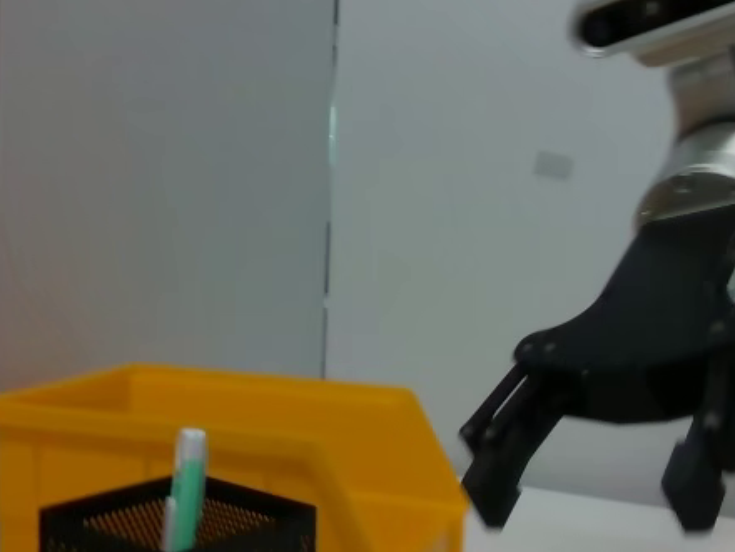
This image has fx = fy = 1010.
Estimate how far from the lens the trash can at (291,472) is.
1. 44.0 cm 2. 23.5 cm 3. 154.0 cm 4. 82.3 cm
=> 1
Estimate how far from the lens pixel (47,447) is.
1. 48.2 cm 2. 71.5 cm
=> 1
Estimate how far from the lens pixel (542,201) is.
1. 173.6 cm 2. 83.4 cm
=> 2
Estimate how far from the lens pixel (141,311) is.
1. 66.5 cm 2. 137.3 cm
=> 1
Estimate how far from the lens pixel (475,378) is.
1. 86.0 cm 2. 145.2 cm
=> 1
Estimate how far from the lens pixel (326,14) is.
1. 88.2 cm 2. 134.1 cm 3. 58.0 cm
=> 1
